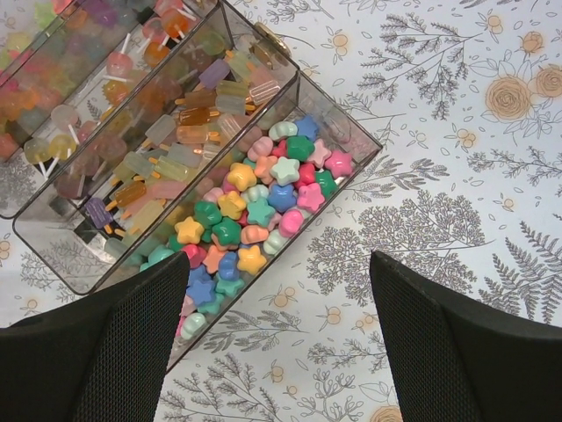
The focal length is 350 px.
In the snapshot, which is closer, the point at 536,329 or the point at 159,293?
the point at 536,329

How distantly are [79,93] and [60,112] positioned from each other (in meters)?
0.024

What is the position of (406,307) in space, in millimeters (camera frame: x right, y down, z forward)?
(38, 28, 106)

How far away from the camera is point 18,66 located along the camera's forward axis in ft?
0.831

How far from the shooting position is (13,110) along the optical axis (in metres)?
0.275

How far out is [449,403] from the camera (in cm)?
7.9

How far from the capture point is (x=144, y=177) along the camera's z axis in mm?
297

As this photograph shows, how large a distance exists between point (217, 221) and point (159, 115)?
0.112 meters

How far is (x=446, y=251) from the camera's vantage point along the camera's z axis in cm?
29.6

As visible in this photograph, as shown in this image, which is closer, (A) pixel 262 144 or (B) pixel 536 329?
(B) pixel 536 329

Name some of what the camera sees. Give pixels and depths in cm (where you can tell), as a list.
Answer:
- box (347, 123): 24.4 cm
- tablecloth (279, 264)

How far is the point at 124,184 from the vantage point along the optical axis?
0.301 meters

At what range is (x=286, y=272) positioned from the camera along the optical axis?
298 mm

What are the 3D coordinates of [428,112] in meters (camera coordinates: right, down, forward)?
(0.130, -0.090, 0.303)

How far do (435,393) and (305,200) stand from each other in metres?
0.196

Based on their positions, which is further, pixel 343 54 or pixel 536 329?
pixel 343 54

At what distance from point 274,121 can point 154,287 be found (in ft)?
0.665

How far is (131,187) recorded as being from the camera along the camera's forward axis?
0.296 m
